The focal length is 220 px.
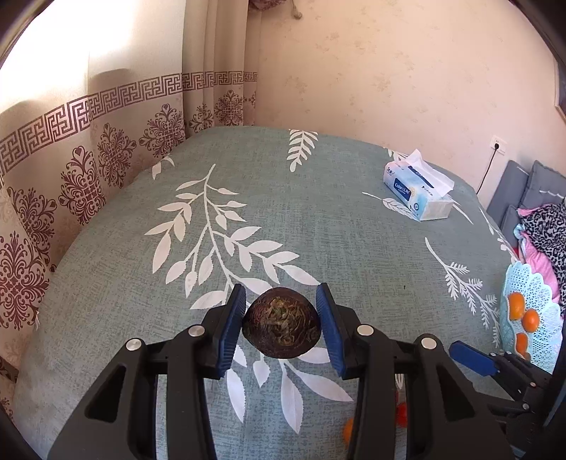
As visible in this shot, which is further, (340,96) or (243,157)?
(340,96)

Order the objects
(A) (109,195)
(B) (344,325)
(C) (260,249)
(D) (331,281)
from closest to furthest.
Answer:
(B) (344,325) → (D) (331,281) → (C) (260,249) → (A) (109,195)

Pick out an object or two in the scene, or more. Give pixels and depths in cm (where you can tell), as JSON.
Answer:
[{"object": "wall socket", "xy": [501, 144]}, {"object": "dark round fruit", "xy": [282, 322], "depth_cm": 9.4}]

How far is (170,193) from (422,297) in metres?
0.365

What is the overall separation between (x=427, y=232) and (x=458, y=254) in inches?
2.69

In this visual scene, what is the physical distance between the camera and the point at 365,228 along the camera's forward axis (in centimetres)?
28.2

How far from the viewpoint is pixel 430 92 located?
74.3 cm

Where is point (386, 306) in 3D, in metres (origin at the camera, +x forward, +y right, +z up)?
(0.200, 0.111, -0.076)

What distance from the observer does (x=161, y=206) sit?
0.267m

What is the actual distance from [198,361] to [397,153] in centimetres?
55.8

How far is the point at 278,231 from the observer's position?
26.5 centimetres

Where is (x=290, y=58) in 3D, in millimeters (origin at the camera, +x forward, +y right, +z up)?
(787, 47, 830)

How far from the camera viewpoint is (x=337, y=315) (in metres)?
0.084

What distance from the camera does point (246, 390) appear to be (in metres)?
0.136

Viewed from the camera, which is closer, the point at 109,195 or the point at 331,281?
the point at 331,281

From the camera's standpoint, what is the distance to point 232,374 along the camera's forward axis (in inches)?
5.66

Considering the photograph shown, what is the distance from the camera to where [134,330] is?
0.495 ft

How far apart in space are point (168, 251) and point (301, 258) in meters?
0.149
